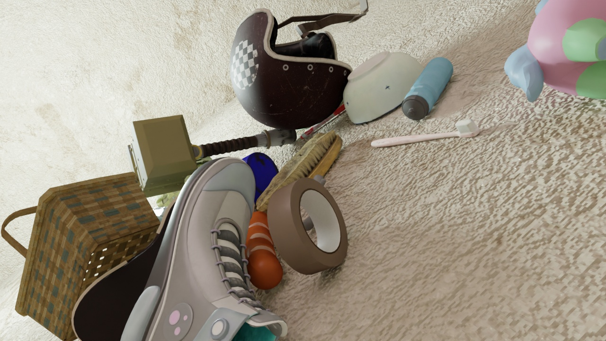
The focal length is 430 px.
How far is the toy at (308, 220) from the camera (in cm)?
56.8
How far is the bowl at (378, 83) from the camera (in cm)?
75.3
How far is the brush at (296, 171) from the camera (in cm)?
66.5
